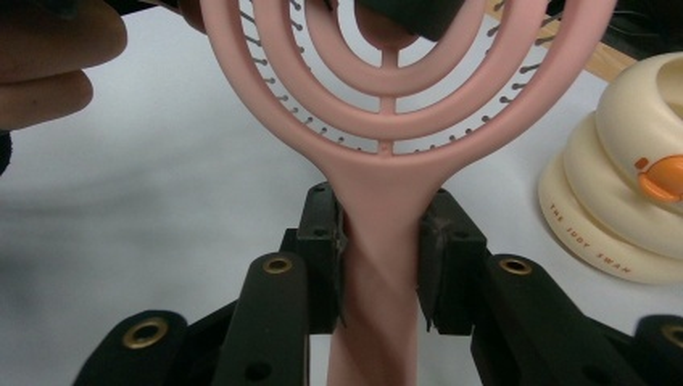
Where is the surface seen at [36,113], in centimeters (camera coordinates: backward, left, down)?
(-10.6, 9.3, -2.4)

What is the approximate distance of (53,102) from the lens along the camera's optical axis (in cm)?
10.8

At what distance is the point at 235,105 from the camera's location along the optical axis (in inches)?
11.61

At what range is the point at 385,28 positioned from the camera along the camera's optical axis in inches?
2.62

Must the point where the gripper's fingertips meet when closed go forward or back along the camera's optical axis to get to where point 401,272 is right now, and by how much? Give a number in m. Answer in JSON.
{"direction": "back", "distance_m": 0.029}

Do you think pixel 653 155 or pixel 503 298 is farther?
pixel 653 155

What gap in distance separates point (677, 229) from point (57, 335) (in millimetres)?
321

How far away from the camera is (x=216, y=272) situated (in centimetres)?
21.1

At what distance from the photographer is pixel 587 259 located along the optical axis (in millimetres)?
209

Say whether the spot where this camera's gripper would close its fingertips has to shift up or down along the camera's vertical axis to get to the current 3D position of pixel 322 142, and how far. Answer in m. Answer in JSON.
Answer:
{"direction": "up", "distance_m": 0.017}

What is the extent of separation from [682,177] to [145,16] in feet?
1.492

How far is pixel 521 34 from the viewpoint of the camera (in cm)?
6.0

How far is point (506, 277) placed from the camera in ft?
0.218

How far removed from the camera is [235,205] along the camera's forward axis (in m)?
0.238

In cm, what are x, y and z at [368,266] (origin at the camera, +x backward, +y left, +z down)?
(-8.2, -0.6, 1.7)

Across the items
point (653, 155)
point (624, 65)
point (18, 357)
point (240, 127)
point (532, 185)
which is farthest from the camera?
point (624, 65)

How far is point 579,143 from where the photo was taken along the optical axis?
7.84 inches

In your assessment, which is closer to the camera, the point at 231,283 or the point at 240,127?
the point at 231,283

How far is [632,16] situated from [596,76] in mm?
1719

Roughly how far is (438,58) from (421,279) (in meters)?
0.049

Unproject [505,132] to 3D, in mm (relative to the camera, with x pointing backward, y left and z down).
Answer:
(-65, -31, -11)

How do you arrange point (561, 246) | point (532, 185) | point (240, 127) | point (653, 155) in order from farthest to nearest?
point (240, 127)
point (532, 185)
point (561, 246)
point (653, 155)

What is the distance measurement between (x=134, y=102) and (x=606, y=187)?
341 millimetres

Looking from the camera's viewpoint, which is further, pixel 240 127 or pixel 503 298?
pixel 240 127

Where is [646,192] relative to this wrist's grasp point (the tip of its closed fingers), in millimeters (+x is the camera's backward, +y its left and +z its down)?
(-45, -130, -7)

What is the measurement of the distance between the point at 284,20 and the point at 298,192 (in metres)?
0.184

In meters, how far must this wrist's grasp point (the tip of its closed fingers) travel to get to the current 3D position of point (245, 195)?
0.151
